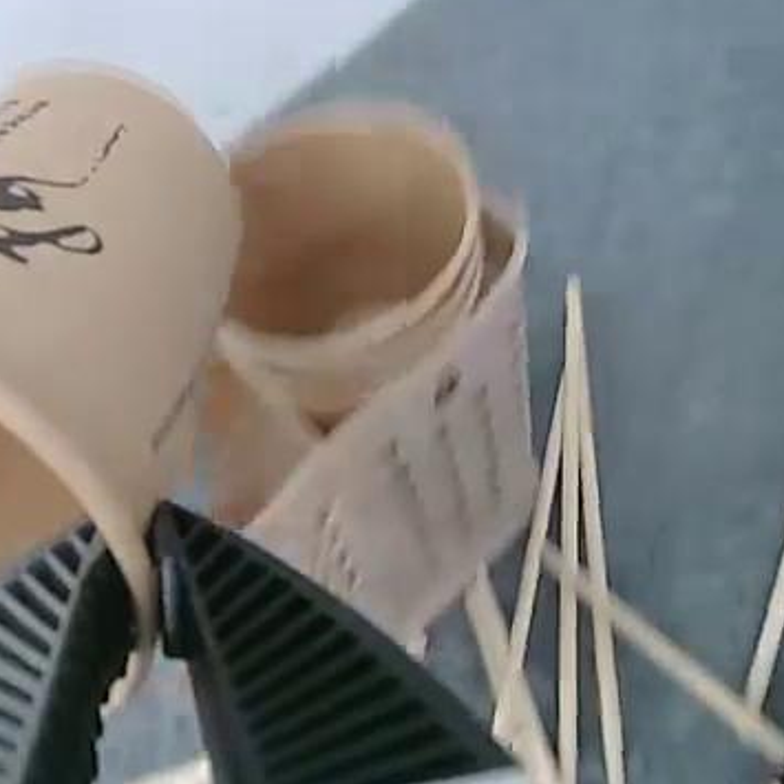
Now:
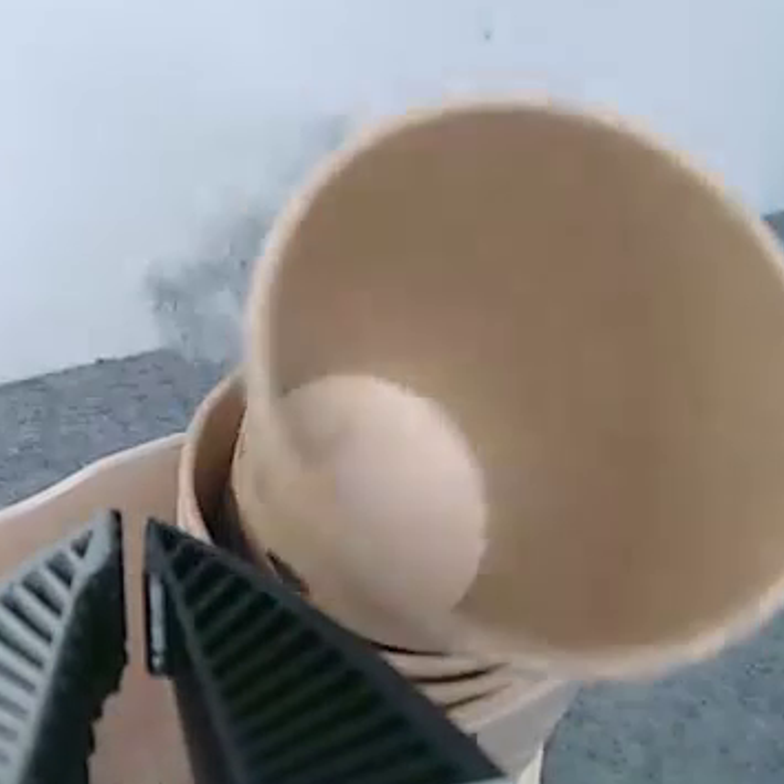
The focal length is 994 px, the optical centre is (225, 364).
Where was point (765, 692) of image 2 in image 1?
[762, 249]
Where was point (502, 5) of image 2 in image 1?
out of view
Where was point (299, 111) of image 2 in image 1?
out of view
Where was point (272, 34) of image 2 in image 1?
out of view
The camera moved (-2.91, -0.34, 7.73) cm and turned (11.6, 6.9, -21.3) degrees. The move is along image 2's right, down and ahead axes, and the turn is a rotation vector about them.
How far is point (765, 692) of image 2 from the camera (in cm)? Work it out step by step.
In image 1: (762, 249)
Lens distortion: small
Corrected for the turn = (762, 249) rotated by (-11.6, -6.9, 21.3) degrees = (594, 621)
Shift in x = 594 - 765 = -171 px
Pixels from centre = 594 - 225 = 369 px
Depth = (focal length * move right - pixels from centre * move ahead) / shift = (994 * (-2.91) - 369 * 7.73) / (-171) = (-2892.54 - 2852.37) / (-171) = -5744.91 / (-171) = 33.6 cm
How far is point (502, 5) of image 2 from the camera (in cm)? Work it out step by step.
In image 1: out of view, so can't triangulate
Depth ~ 42.2 cm
